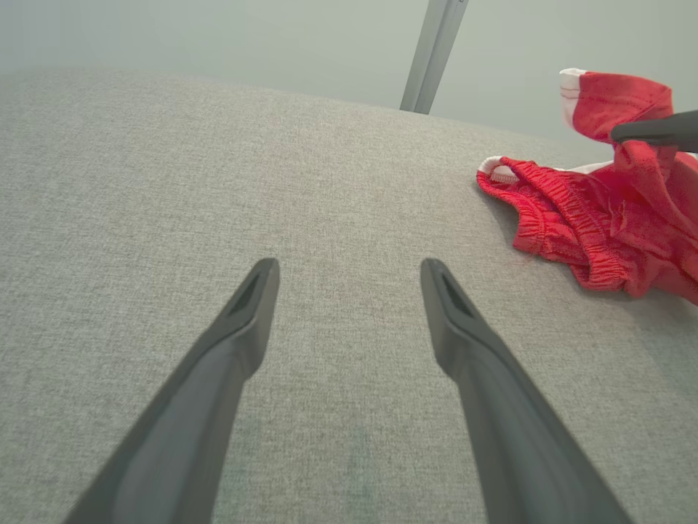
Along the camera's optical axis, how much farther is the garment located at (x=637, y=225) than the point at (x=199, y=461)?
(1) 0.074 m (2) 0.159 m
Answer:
2
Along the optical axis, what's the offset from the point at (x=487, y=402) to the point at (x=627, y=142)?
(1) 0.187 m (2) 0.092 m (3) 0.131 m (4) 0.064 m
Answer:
3
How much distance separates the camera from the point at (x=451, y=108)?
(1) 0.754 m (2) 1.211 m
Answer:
1
